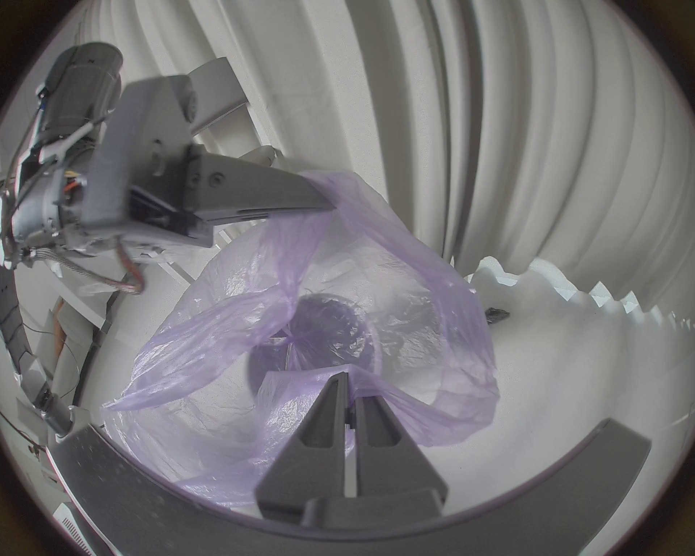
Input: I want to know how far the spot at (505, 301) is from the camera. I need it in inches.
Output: Roughly 17.3 in.
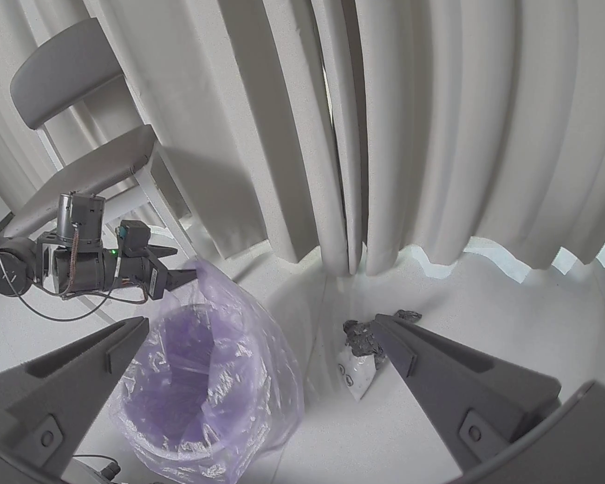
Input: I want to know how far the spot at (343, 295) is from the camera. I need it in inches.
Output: Roughly 23.7 in.
